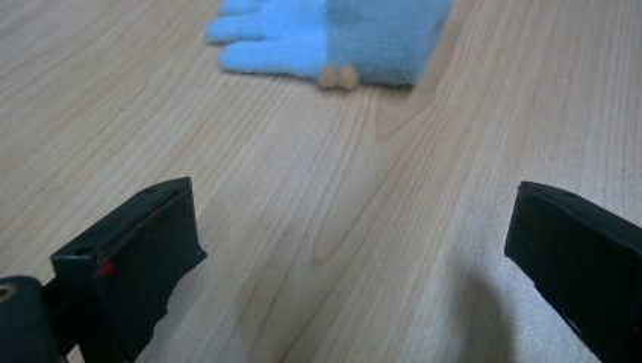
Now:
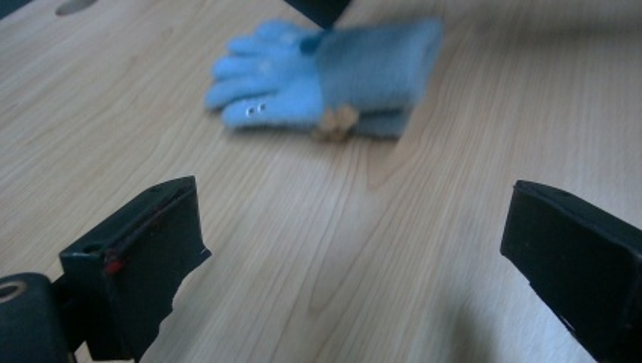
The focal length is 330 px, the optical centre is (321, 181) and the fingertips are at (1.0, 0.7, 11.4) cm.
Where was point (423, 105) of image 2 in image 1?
[439, 53]
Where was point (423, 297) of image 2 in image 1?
[434, 250]
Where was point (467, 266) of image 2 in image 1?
[481, 222]
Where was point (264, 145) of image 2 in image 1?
[265, 88]
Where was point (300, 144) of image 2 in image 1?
[305, 89]
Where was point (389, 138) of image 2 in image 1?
[403, 86]
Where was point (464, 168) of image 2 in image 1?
[481, 122]
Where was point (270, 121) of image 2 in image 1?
[269, 70]
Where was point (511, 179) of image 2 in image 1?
[530, 135]
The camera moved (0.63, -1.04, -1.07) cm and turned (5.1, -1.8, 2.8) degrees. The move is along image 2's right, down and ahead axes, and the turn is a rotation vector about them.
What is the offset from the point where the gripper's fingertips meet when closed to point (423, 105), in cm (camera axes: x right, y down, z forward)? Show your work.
Same point in image 1: (439, 53)
Lens distortion: small
With the camera's turn undone = (439, 53) rotated by (-5.1, 1.8, -2.8) degrees = (441, 79)
Shift in y = 79 - 105 = -26 px
Pixels from centre = 79 - 181 = -102 px
Depth = (focal length * move down - pixels from centre * move ahead) / shift = (330 * (-1.04) - (-102) * (-1.07)) / (-26) = (-343.2 - 109.14) / (-26) = -452.34 / (-26) = 17.4 cm
Right of the camera = (x - centre x) * depth / focal length = (423 - 321) * 17.4 / 330 = 5.4 cm
Down from the camera = (y - centre y) * depth / focal length = (105 - 181) * 17.4 / 330 = -4.0 cm
Offset = (right, down, depth) - fingertips = (5.4, -4.0, 17.4) - (1.0, 0.7, 11.4) = (4.4, -4.7, 6.0) cm
Between the fingers? no
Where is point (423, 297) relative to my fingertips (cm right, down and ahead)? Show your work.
Same point in image 1: (434, 250)
Lens distortion: small
With the camera's turn undone = (434, 250) rotated by (-5.1, 1.8, -2.8) degrees = (453, 276)
Shift in x = 453 - 423 = 30 px
Pixels from centre = 453 - 321 = 132 px
Depth = (focal length * move right - pixels from centre * move ahead) / shift = (330 * 0.63 - 132 * (-1.07)) / 30 = (207.9 - (-141.24)) / 30 = 349.14 / 30 = 11.6 cm
Right of the camera = (x - centre x) * depth / focal length = (423 - 321) * 11.6 / 330 = 3.6 cm
Down from the camera = (y - centre y) * depth / focal length = (297 - 181) * 11.6 / 330 = 4.1 cm
Offset = (right, down, depth) - fingertips = (3.6, 4.1, 11.6) - (1.0, 0.7, 11.4) = (2.6, 3.4, 0.2) cm
Between the fingers? no
